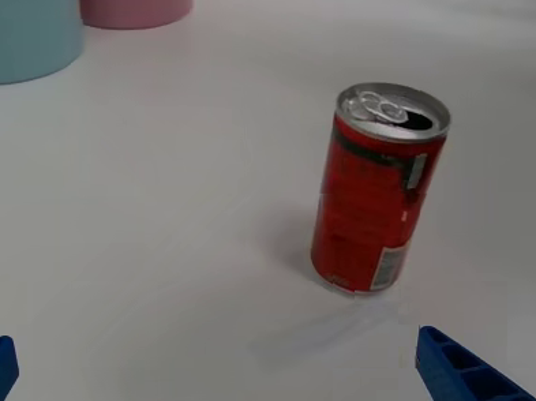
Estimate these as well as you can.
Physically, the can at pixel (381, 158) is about 109 millimetres in length.
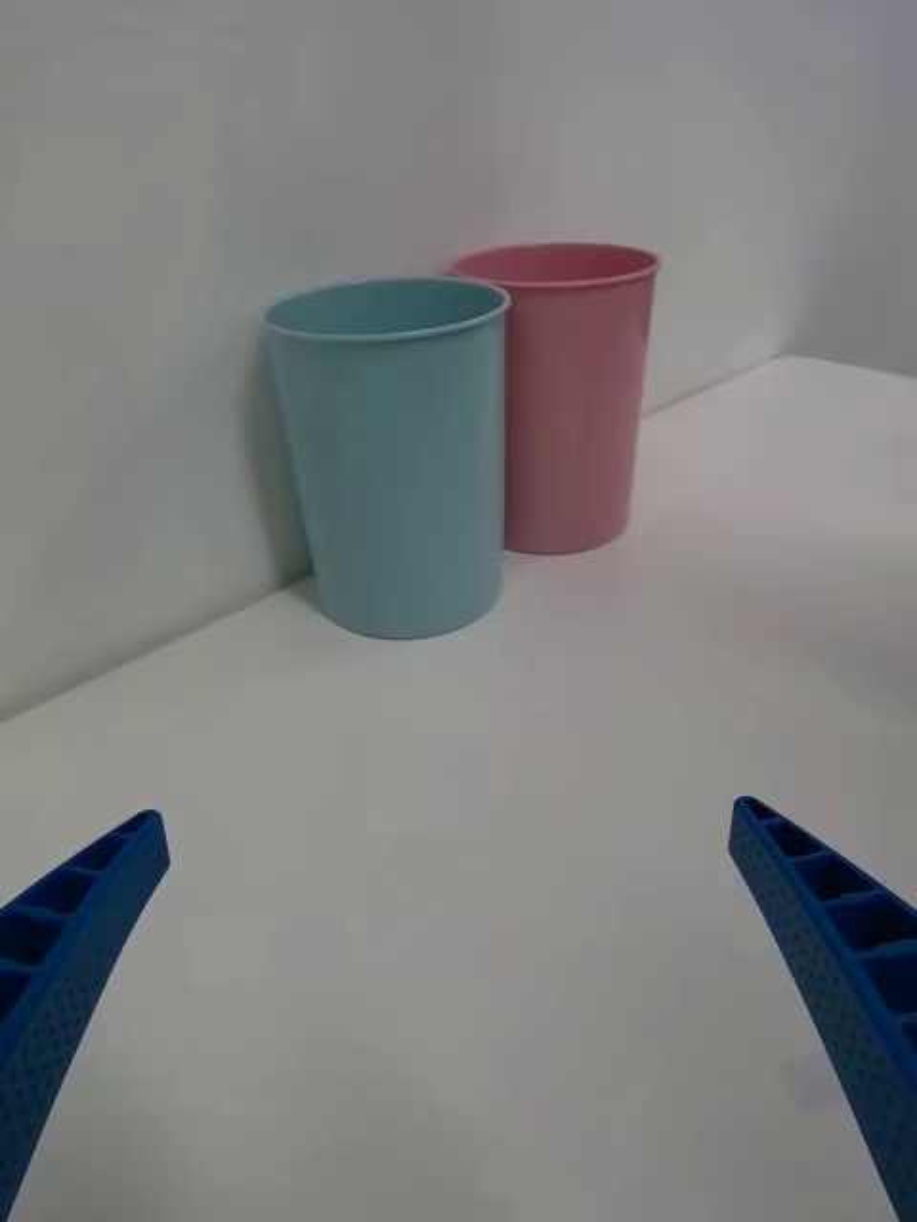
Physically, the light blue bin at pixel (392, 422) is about 265 millimetres in length.
